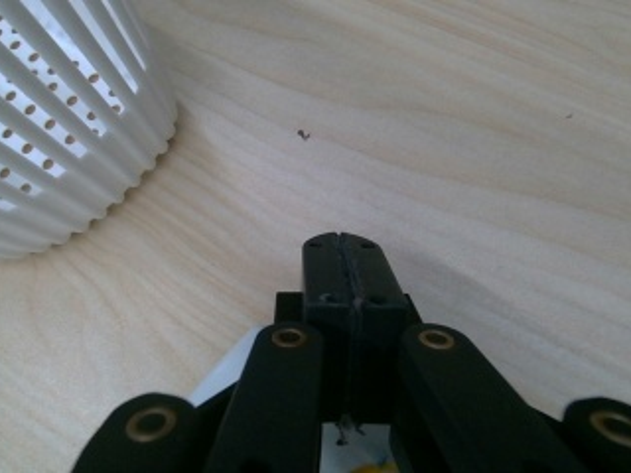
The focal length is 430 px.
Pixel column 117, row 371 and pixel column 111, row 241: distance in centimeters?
4.2 cm
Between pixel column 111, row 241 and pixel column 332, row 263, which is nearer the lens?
pixel column 332, row 263
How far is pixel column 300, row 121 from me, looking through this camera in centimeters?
14.8 cm
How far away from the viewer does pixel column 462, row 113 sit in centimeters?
14.4 cm
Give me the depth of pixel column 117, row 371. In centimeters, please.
12.7 cm
